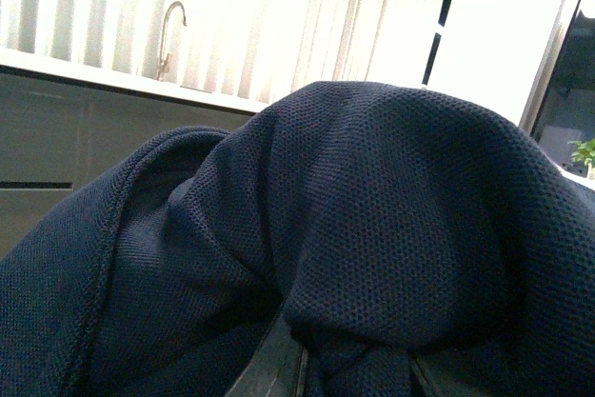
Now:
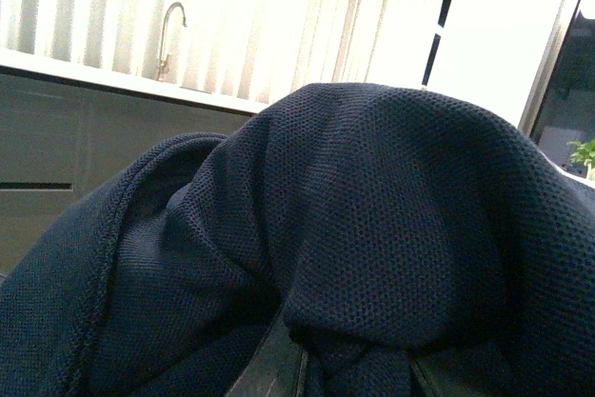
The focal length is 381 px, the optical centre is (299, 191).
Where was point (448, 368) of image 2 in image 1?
on the gripper
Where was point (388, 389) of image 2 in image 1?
on the gripper
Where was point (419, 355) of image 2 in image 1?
on the gripper
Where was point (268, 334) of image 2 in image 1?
on the gripper
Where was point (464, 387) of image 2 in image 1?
on the gripper
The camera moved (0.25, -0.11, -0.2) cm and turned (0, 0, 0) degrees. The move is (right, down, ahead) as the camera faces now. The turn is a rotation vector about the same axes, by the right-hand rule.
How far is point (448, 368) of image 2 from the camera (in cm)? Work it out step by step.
Match in image 1: it moves with the camera, so can't triangulate
Depth by eye ≈ 6.3 cm
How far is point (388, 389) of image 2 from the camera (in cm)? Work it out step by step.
Match in image 1: it moves with the camera, so can't triangulate
Depth by eye ≈ 6.3 cm
